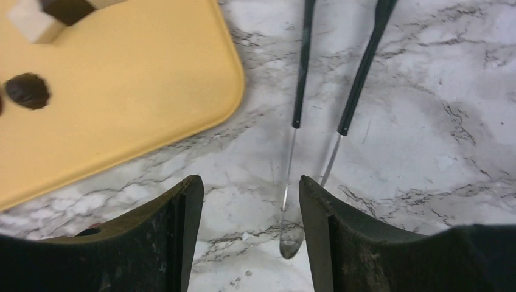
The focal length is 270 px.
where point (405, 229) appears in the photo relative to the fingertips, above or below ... below
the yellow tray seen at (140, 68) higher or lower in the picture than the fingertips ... higher
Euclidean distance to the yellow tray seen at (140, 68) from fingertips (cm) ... 13.9
